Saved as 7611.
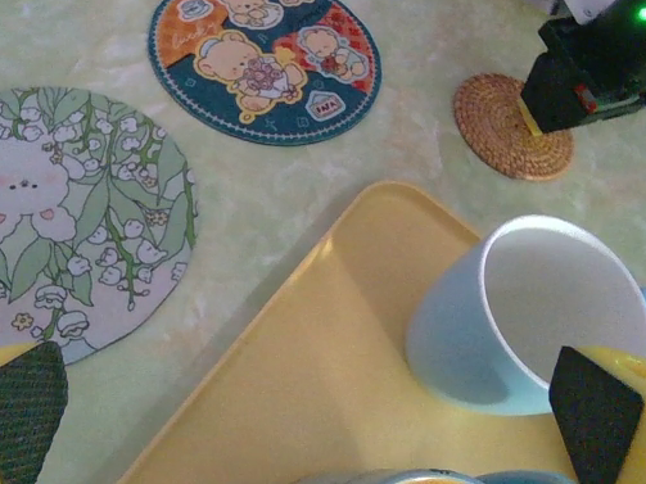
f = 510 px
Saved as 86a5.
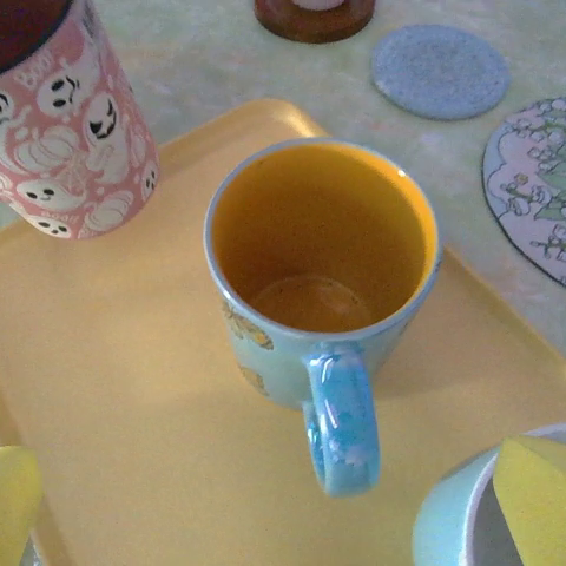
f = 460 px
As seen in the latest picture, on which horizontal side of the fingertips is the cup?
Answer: Left
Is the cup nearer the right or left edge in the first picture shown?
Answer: Right
